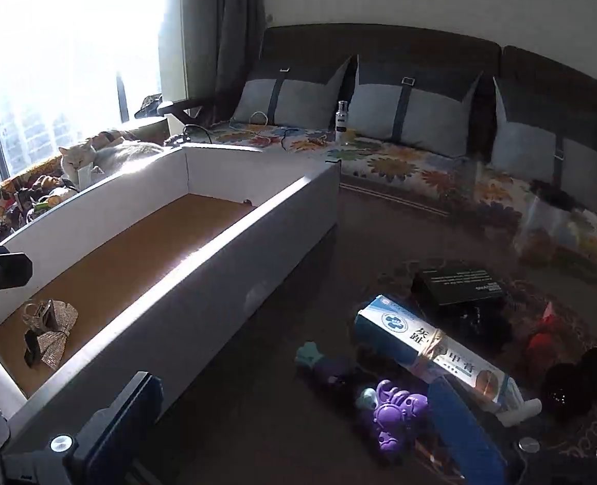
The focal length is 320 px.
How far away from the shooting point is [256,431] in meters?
0.21

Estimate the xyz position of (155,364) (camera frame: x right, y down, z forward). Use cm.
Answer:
(-10.0, 8.3, 19.2)

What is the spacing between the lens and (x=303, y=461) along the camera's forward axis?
18.8cm

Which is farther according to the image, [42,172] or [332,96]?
[332,96]

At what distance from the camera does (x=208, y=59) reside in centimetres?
157.1

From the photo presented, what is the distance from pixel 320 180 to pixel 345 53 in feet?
4.46

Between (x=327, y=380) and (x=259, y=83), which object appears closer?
(x=327, y=380)

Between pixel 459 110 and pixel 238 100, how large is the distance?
47.57 inches

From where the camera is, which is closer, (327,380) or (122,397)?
(122,397)

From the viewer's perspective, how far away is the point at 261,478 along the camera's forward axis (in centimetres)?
17.6

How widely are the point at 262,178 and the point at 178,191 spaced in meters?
0.18

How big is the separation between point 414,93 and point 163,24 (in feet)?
5.04

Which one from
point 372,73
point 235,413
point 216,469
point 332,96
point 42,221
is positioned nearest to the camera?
point 216,469

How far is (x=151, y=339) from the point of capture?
7.25 inches

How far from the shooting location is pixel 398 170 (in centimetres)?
94.0

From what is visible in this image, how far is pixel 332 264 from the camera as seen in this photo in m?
0.40

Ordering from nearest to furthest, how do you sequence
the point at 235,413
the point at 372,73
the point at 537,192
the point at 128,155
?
the point at 235,413 → the point at 537,192 → the point at 128,155 → the point at 372,73

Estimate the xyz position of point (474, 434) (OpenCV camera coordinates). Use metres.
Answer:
(0.051, 0.052, 0.067)

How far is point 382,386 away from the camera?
0.21 m

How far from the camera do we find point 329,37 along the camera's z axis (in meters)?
1.41

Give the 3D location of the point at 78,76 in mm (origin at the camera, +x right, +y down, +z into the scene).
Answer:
(-2303, -1885, 2454)

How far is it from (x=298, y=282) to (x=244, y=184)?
233 mm

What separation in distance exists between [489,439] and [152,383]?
0.359ft
